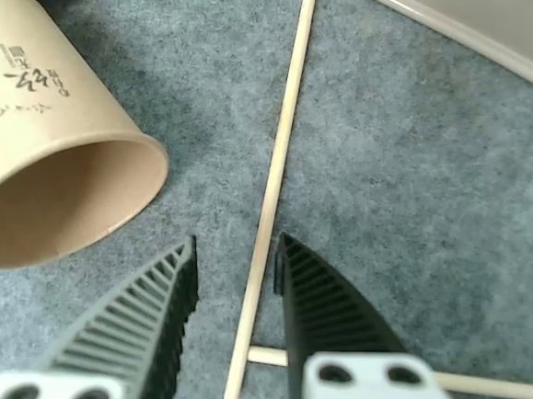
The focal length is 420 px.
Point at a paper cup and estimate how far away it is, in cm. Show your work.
Position in the image: (52, 166)
Endpoints: (58, 28), (58, 256)
Span in the image = 256 - 28 = 228 px
True span ≈ 7.8 cm
Depth = focal length * true span / span in the image = 420 * 7.8 / 228 = 14.4 cm
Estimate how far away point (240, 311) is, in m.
0.151
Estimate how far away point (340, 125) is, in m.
0.154
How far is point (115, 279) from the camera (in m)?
0.153
